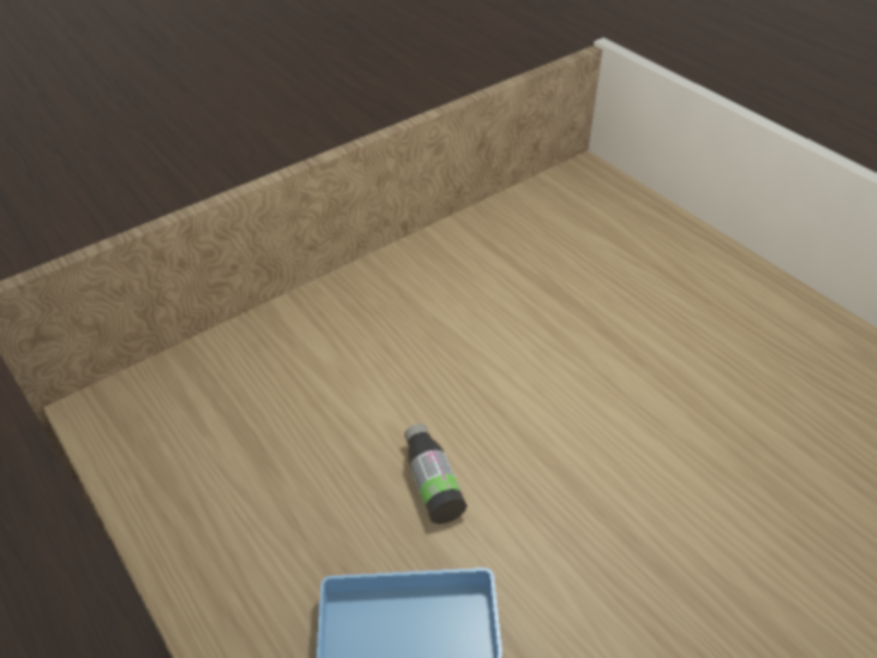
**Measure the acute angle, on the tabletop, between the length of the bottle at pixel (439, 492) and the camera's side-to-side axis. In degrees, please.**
71 degrees

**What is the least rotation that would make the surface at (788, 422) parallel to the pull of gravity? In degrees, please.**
90 degrees

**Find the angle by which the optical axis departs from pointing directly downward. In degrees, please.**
45 degrees

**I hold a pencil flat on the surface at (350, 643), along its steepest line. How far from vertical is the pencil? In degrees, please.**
90 degrees

